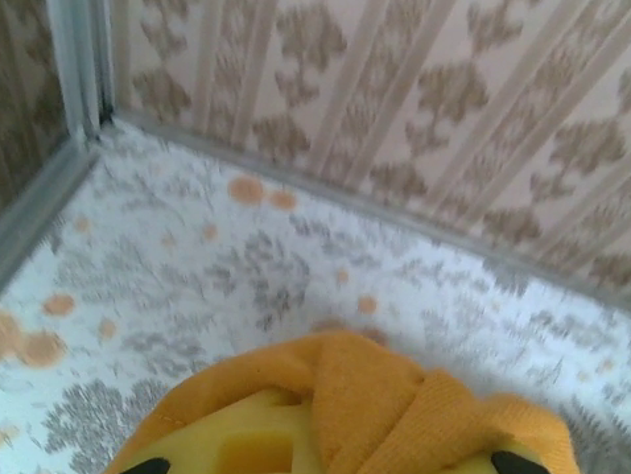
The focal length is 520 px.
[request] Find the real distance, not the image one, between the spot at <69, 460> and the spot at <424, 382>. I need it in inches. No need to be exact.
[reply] Just about 15 in.
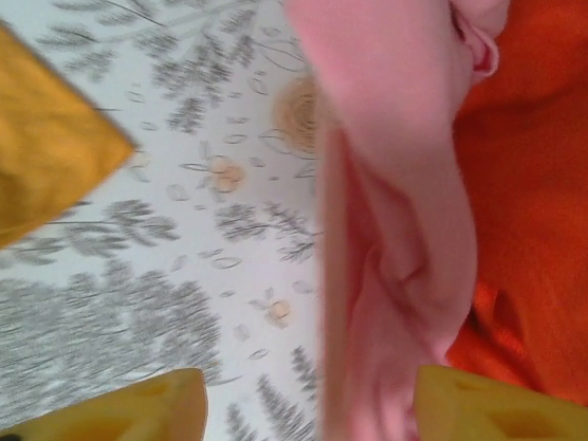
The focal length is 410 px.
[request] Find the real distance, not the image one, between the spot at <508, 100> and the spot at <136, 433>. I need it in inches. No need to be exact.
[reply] Just about 6 in.
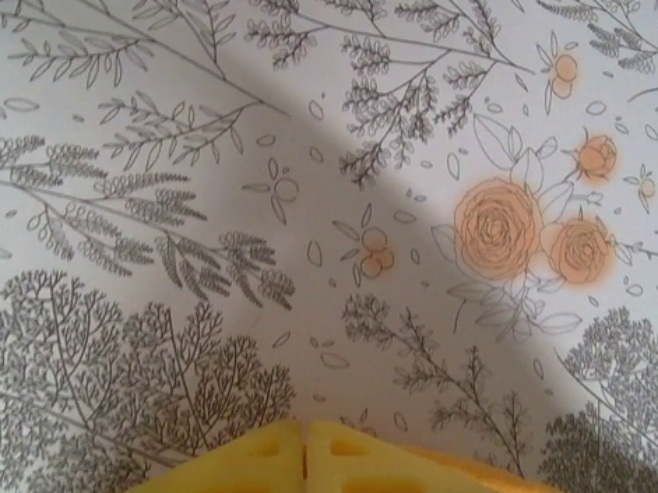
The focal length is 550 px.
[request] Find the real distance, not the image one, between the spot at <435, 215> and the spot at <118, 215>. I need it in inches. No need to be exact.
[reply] Just about 4 in.
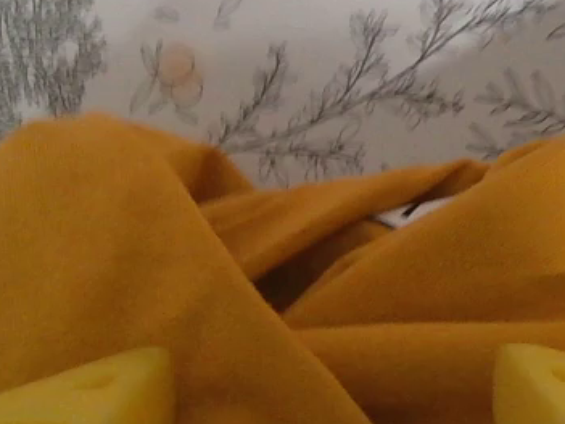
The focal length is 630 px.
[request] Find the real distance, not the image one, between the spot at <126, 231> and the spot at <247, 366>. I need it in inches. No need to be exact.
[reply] Just about 1 in.
